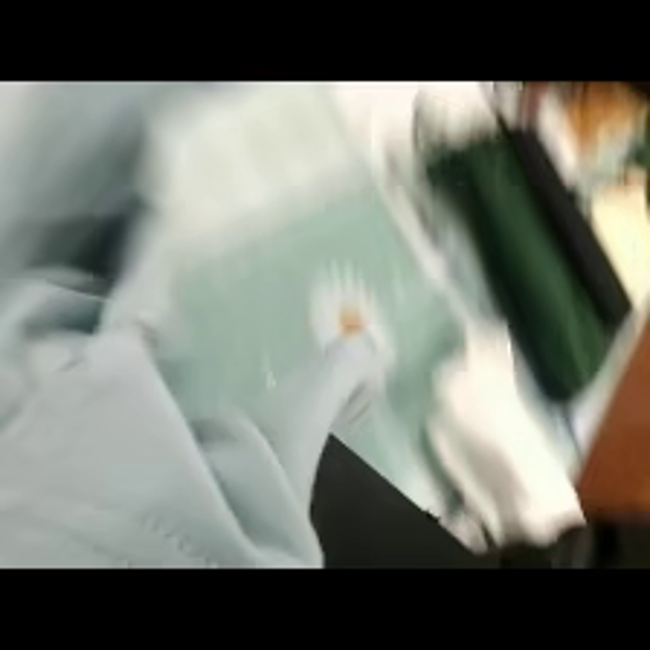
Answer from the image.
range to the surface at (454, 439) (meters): 0.725
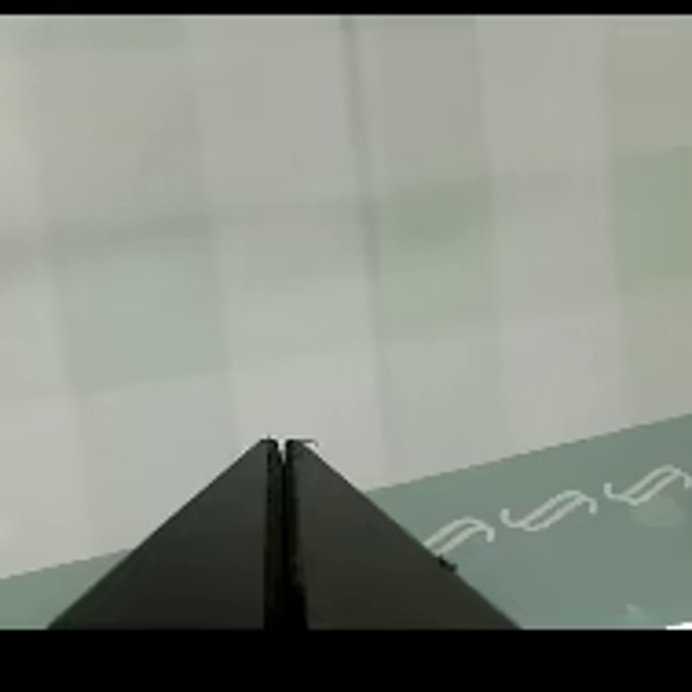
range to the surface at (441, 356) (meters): 0.231
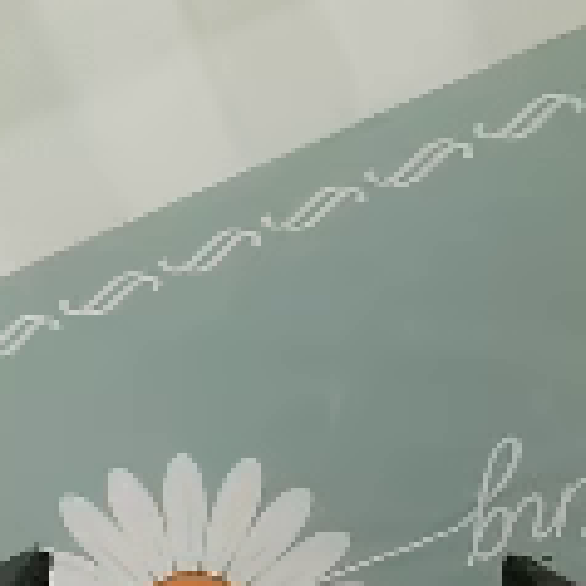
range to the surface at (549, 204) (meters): 0.359
